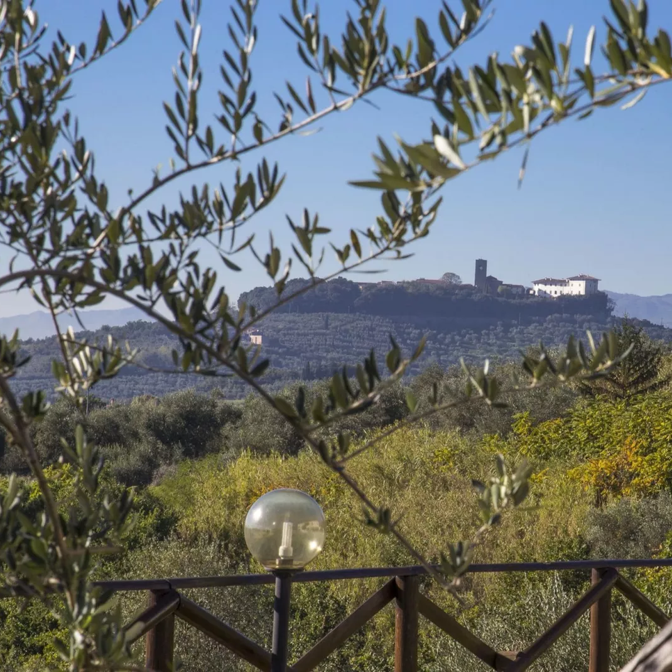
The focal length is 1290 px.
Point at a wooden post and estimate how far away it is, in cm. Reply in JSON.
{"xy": [161, 640], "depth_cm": 404.1}
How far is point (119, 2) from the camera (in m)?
3.939
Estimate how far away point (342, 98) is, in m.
3.921
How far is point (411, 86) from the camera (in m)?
3.920
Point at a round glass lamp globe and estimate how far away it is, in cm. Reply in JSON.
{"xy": [285, 529], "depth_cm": 405.9}
